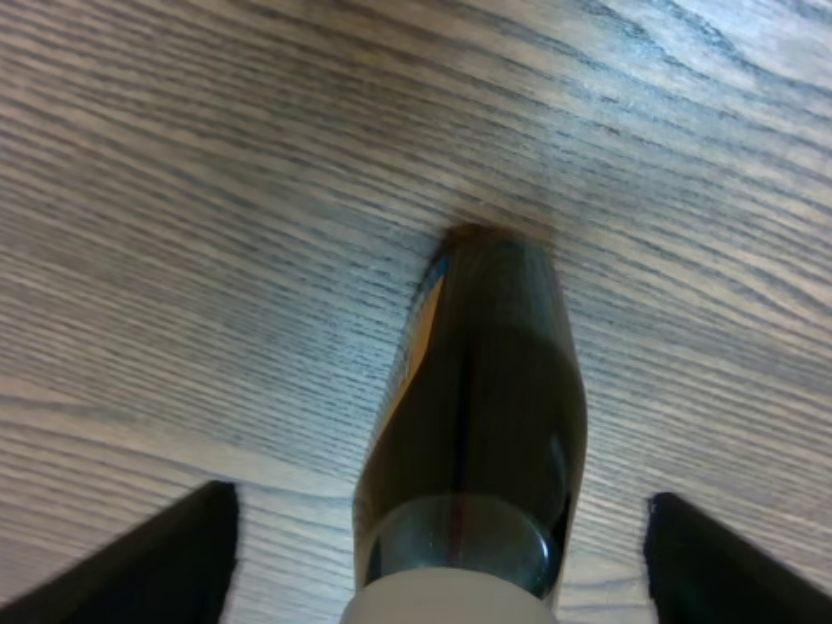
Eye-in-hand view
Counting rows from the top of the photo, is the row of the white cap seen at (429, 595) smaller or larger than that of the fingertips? Larger.
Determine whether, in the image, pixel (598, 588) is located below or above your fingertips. Below.
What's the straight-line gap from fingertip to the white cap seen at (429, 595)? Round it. 3 cm.
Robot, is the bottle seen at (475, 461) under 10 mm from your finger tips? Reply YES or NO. NO.
